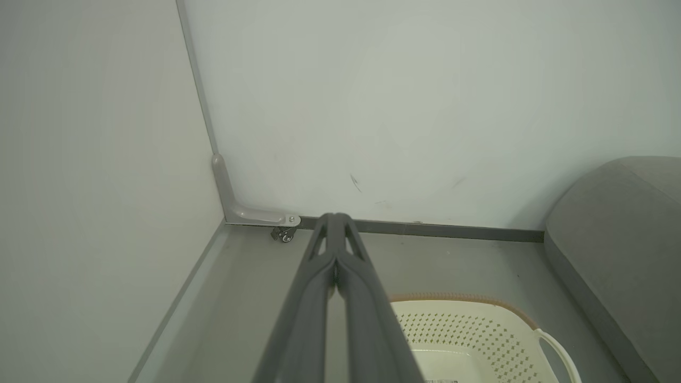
Q: In terms of distance to the camera, which is greater: the surface at <148, 175> or the surface at <225, 113>? Return JSON.
A: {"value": "surface at <225, 113>"}
Q: In terms of distance to the camera, which is greater: the surface at <81, 19> or the surface at <234, 112>? Return JSON.
A: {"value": "surface at <234, 112>"}
Q: In terms of distance to the camera, which is greater: the surface at <415, 49> or the surface at <243, 162>? Return JSON.
A: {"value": "surface at <243, 162>"}
